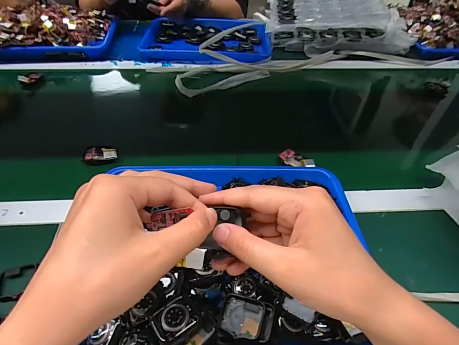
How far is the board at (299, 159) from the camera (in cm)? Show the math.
Edge pixels: (281, 152), (314, 167)
True size ≈ 6.0 cm
Apparent size = sqrt((314 - 281)^2 + (167 - 152)^2) = 36 px
Focal length ≈ 300 px
Depth = focal length * true size / apparent size = 300 * 6.0 / 36 = 50.0 cm
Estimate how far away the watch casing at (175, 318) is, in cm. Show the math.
Edge pixels: (150, 320), (199, 320)
True size ≈ 4.4 cm
Apparent size = 199 - 150 = 49 px
Depth = focal length * true size / apparent size = 300 * 4.4 / 49 = 26.9 cm
